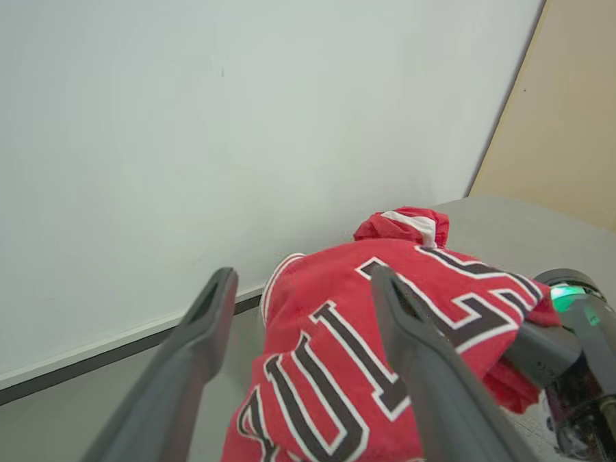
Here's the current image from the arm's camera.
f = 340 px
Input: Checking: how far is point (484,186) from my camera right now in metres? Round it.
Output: ~1.5 m
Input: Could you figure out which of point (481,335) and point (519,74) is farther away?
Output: point (519,74)
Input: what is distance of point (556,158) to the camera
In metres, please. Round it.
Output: ~1.3 m
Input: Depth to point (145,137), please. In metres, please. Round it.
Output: ~0.6 m
